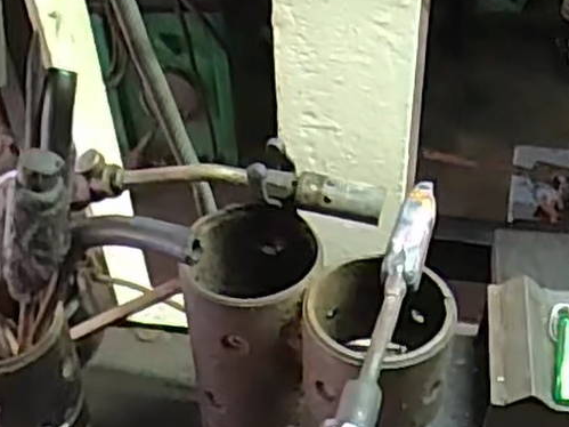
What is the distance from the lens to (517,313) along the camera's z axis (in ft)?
2.16

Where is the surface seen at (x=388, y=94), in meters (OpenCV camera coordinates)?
(0.096, -0.109, 0.767)

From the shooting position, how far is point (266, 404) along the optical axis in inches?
22.17

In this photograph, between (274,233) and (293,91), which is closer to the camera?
(274,233)

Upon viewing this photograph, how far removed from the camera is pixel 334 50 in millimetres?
750

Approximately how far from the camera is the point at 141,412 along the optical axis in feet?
2.23

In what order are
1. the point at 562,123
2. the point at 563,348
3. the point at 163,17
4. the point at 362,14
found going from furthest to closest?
the point at 562,123 > the point at 163,17 > the point at 362,14 > the point at 563,348

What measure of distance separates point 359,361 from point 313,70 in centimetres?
37.8

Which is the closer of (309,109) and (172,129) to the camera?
(172,129)

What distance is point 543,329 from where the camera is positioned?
25.62 inches

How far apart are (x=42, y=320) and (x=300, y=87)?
35.2 centimetres

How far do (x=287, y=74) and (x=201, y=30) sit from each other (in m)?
1.30

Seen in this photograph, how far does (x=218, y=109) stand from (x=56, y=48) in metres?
1.62

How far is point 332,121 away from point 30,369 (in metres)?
0.38

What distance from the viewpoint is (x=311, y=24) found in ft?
2.42

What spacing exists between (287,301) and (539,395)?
0.23 metres

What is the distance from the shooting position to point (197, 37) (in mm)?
2027

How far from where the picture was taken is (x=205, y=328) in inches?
20.63

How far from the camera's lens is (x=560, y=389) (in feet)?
2.01

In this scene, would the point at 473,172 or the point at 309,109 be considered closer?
the point at 309,109

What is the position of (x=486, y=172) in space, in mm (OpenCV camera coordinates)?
(515, -103, 2111)

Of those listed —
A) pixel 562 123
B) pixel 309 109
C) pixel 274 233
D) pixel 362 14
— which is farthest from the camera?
pixel 562 123

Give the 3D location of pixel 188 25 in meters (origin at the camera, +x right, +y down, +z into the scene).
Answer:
(-0.224, -0.443, 2.001)
